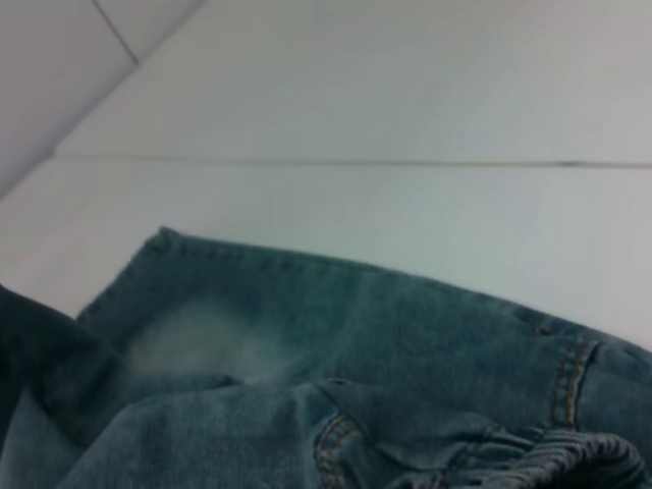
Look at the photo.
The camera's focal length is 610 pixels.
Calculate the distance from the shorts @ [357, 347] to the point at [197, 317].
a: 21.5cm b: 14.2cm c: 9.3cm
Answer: b
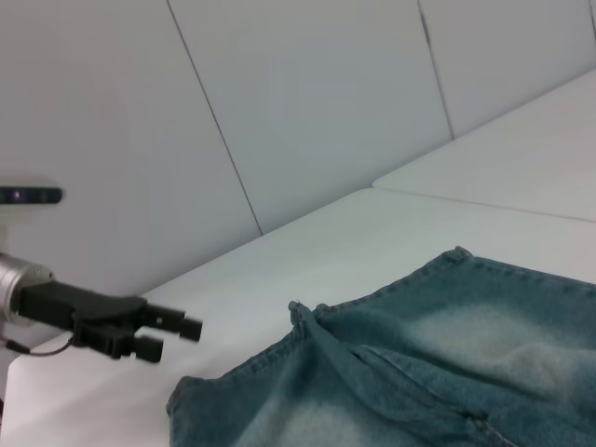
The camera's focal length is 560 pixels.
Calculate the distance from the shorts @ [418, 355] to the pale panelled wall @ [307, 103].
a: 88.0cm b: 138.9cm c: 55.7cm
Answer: c
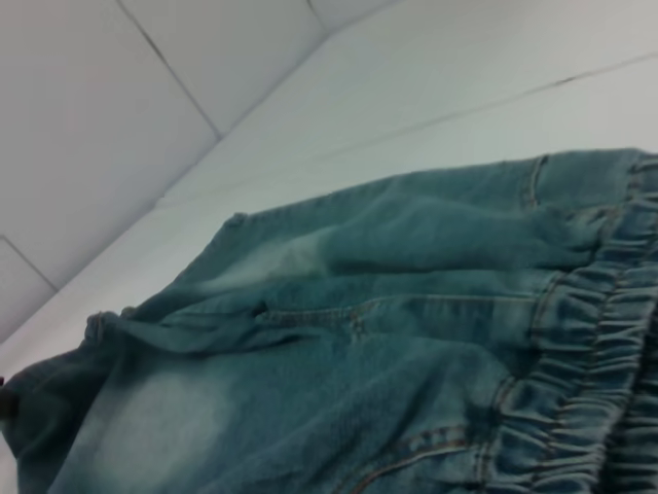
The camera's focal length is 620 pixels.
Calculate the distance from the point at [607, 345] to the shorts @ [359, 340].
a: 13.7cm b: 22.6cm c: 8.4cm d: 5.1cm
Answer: a
